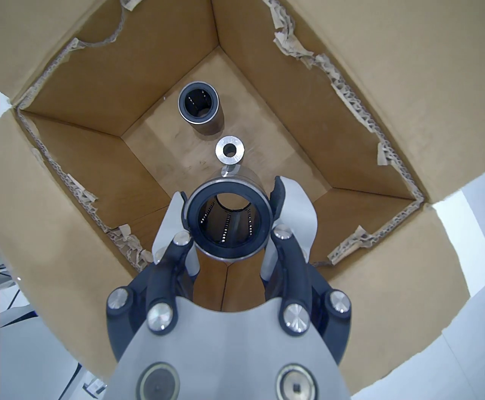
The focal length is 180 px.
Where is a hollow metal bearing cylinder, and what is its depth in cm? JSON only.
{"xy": [199, 104], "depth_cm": 24.7}
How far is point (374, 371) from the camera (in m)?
0.148
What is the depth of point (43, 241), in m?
0.153
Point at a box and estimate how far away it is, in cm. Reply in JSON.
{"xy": [357, 102], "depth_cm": 13.1}
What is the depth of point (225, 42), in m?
0.246
